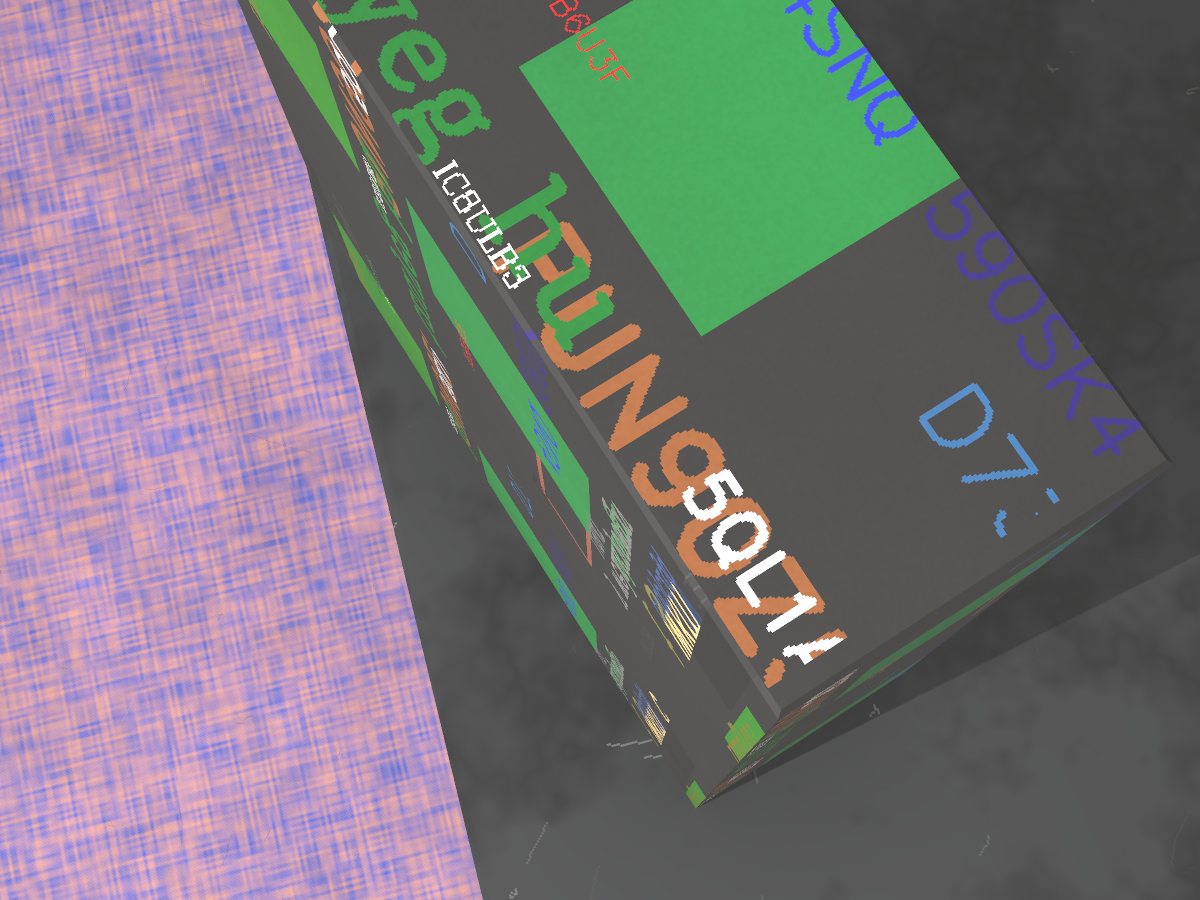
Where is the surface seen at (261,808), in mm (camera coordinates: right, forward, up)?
(-190, 1028, -201)

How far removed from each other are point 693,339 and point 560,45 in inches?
1.67

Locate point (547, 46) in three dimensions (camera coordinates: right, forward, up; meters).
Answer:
(-0.007, 0.232, 0.051)

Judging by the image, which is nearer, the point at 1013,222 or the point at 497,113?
the point at 497,113

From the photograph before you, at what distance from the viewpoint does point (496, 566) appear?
0.43 m

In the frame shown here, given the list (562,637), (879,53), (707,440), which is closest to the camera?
(707,440)

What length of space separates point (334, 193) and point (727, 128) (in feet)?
0.51

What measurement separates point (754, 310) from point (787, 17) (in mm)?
39

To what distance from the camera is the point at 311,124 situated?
329 mm

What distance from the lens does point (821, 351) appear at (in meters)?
0.22

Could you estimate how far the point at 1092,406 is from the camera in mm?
220

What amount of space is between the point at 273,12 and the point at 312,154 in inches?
3.32

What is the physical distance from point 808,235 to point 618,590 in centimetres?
9.0

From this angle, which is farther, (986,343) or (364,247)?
(364,247)

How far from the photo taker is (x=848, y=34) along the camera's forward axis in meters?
0.23

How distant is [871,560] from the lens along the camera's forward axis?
8.51 inches

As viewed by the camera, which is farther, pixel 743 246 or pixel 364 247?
pixel 364 247

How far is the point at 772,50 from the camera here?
23.2cm

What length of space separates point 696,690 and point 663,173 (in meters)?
0.09

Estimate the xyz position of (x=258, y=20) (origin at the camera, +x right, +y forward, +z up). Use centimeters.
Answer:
(-5.8, 31.0, 7.3)

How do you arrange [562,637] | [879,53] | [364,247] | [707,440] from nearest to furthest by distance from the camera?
[707,440]
[364,247]
[562,637]
[879,53]

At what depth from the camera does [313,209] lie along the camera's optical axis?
3.653 ft

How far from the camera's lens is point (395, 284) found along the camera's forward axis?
14.11 inches
